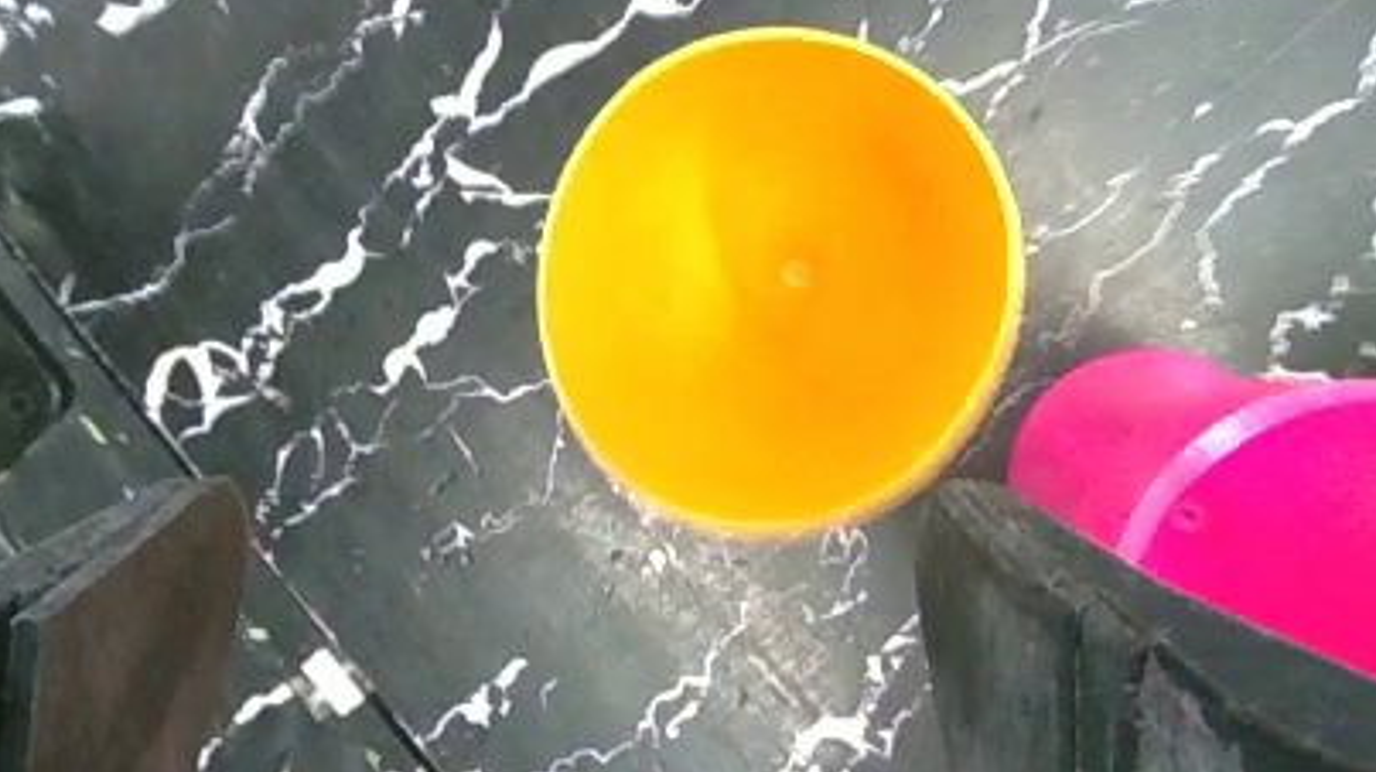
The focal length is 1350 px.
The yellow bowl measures 3.2 in across.
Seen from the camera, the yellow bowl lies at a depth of 12.0 in.
